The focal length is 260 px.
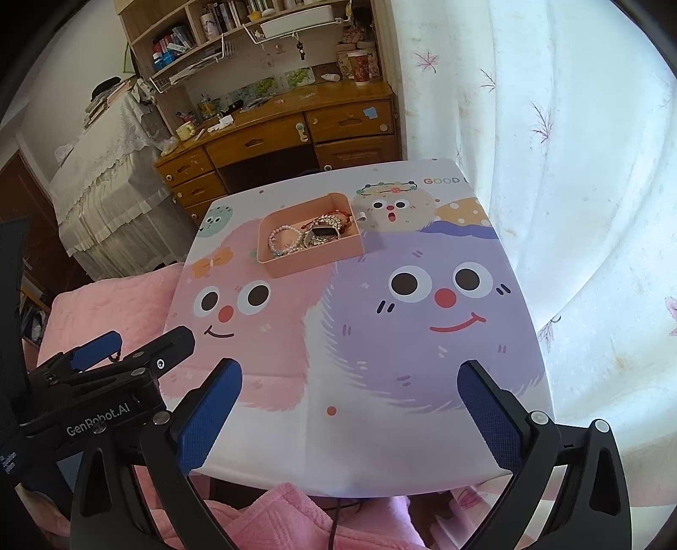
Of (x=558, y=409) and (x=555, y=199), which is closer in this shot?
(x=555, y=199)

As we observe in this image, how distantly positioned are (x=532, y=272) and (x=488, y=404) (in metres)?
0.32

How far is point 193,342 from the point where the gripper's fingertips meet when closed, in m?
0.10

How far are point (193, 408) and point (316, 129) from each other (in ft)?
3.51

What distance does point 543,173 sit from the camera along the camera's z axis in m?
0.22

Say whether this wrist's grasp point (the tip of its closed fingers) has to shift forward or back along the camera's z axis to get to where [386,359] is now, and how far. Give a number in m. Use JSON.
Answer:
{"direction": "forward", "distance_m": 0.210}

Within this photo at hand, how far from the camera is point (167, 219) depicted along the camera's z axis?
3.915 feet

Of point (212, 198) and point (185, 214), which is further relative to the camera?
point (185, 214)

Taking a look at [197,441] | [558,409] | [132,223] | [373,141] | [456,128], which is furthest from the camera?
[132,223]

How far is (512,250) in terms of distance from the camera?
1.219 feet

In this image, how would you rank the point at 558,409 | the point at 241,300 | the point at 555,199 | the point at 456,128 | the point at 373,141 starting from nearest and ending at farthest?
the point at 555,199, the point at 558,409, the point at 241,300, the point at 456,128, the point at 373,141

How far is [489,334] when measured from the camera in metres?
0.33

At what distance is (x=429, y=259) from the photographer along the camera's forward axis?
412 mm

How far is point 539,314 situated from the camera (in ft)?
1.01

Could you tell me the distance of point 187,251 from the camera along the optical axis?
1388 millimetres

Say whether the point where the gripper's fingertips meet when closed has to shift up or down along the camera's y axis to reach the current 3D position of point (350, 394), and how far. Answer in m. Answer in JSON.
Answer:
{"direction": "down", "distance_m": 0.099}

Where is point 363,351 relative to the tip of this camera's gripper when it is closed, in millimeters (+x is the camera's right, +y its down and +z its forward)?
(17, 46, 222)

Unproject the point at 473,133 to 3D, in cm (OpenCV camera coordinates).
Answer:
(23.4, -30.0, 38.5)

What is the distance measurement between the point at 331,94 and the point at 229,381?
45.12 inches

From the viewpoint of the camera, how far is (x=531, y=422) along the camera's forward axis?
0.06 metres

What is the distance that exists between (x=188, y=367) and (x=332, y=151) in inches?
37.84

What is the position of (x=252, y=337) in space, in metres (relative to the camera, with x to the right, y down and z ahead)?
(-0.156, 0.075, 0.393)

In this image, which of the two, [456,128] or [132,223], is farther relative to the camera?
[132,223]

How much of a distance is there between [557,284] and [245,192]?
716 mm

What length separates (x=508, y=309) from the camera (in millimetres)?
340

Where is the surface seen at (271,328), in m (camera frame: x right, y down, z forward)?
(-0.125, 0.058, 0.396)

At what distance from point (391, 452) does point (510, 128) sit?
0.45m
